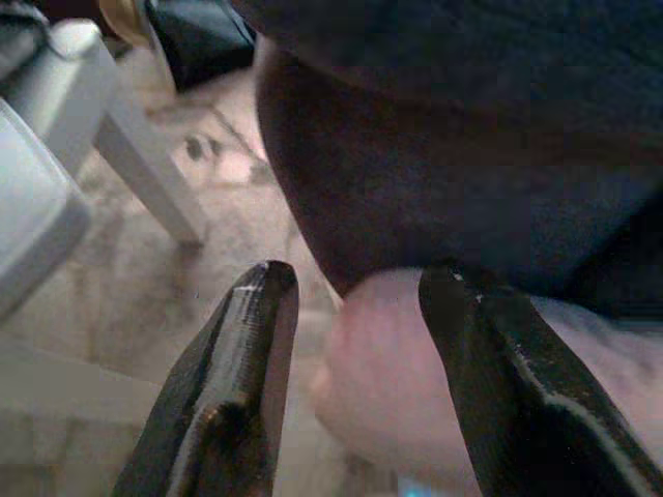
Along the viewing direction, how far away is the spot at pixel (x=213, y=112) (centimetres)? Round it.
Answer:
85 cm
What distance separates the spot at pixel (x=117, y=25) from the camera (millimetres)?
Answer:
812 mm
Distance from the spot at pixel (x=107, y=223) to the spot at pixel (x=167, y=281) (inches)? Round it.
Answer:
7 in
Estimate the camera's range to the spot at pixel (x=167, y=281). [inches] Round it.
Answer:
27 in
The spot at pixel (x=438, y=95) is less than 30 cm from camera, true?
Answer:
yes
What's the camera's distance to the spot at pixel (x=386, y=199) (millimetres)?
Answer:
236 mm
